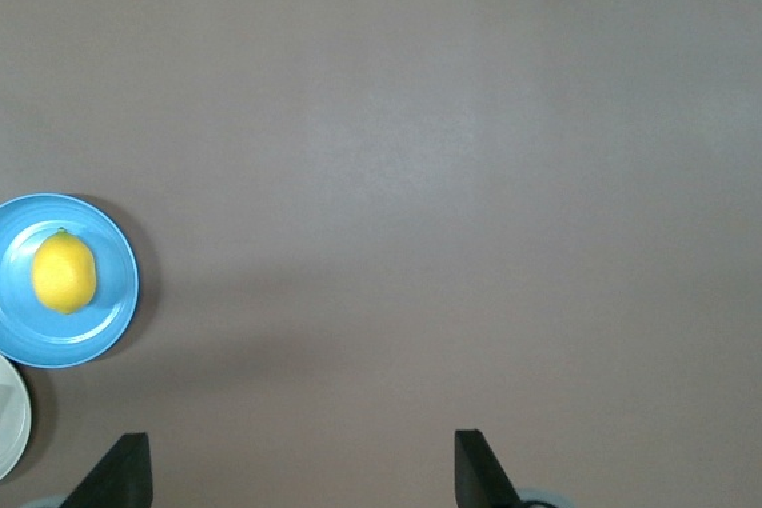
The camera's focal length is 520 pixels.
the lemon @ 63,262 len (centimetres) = 9
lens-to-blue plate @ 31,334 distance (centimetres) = 59
